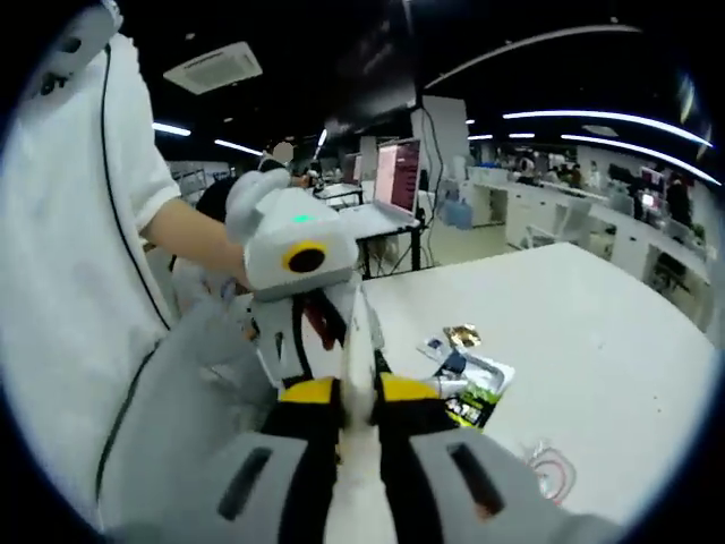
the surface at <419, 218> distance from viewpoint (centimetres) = 66.6
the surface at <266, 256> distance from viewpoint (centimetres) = 12.8
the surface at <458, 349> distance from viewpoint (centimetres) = 37.4
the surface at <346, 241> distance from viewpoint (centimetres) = 14.1
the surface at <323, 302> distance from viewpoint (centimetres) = 17.2
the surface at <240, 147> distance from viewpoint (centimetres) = 456.8
